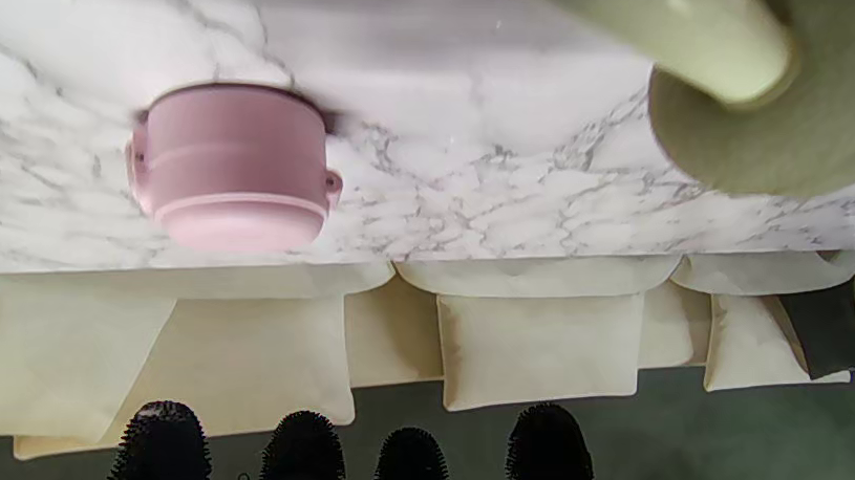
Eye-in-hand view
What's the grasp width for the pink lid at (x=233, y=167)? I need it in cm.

7.0

